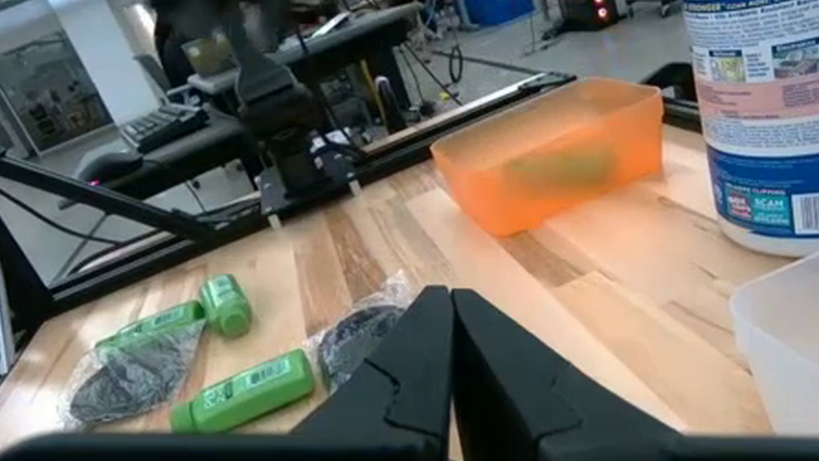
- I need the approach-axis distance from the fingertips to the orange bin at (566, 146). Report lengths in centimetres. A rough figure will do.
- 36 centimeters
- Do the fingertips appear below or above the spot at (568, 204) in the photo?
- below
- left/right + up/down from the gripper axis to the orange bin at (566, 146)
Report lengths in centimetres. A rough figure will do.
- 13 centimeters to the right, 6 centimeters down
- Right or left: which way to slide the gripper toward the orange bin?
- right
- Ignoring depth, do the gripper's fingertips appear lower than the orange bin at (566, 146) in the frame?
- yes
